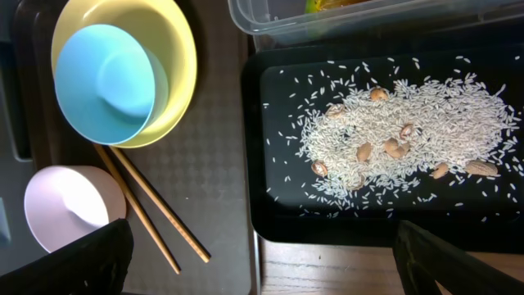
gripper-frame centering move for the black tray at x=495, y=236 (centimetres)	right by 22; down by 11
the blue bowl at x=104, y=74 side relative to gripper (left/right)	left
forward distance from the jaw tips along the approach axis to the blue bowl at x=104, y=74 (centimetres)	25
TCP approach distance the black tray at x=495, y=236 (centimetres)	12
